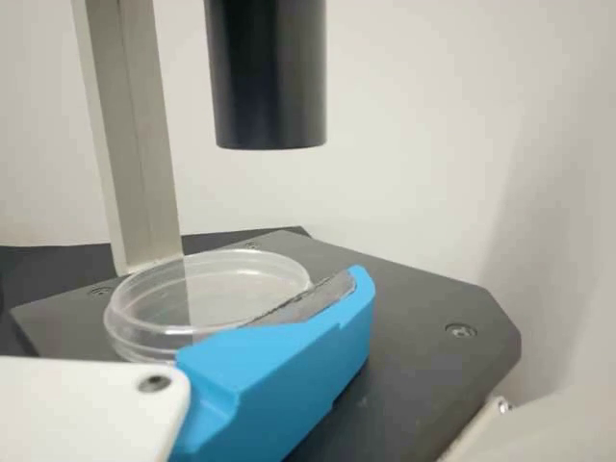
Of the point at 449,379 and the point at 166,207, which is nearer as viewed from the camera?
the point at 449,379

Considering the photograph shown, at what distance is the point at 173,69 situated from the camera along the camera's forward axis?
2.148ft

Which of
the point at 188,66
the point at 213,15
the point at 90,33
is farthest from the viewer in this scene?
the point at 188,66

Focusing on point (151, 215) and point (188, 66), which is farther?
point (188, 66)

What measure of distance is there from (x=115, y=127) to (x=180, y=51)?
472mm

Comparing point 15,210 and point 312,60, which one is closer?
point 312,60

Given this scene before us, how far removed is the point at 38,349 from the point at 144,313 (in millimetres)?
41

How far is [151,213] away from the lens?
0.830ft

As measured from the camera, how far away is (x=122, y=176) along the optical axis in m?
0.240

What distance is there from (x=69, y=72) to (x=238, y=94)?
65.1 centimetres

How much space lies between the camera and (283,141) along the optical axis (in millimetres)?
152

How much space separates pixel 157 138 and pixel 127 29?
0.191 feet

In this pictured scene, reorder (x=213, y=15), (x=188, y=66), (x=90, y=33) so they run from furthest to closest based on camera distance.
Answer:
(x=188, y=66) > (x=90, y=33) > (x=213, y=15)

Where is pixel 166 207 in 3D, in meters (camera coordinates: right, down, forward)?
(-0.084, -0.015, 0.258)

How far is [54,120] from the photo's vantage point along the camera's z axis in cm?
68.7

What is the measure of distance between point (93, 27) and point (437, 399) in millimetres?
235

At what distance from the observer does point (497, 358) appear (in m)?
0.157

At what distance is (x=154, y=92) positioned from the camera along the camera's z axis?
0.244 metres

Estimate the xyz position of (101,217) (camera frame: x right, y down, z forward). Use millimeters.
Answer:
(-366, -27, 763)

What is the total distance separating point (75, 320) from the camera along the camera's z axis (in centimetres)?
18.4

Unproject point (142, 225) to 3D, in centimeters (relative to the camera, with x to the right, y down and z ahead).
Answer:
(-9.6, -0.4, 25.1)

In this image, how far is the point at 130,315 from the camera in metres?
0.165

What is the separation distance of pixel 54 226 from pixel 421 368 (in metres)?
0.784
